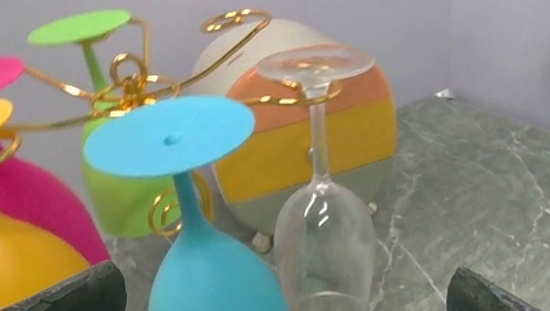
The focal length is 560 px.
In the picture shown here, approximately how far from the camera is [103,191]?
0.455 m

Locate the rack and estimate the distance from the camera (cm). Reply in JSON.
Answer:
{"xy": [130, 88], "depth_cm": 35.3}

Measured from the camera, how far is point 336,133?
656 millimetres

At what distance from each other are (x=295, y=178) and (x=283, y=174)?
1.6 centimetres

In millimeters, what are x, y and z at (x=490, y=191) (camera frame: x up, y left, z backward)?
(-51, -304, -760)

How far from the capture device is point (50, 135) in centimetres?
71.7

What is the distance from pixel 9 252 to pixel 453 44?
937 mm

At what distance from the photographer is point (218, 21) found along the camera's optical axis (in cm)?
42.4

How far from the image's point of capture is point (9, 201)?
36.9cm

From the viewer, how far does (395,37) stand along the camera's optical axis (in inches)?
38.92

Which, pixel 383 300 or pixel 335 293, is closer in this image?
pixel 335 293

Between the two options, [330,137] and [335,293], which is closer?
[335,293]

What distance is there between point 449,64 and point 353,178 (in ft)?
1.675

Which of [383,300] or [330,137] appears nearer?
[383,300]

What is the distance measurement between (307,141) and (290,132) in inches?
1.10

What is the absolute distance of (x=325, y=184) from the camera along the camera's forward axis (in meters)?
0.366

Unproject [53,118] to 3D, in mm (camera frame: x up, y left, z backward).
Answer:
(45, 275, -712)

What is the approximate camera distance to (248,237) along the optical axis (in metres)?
0.749
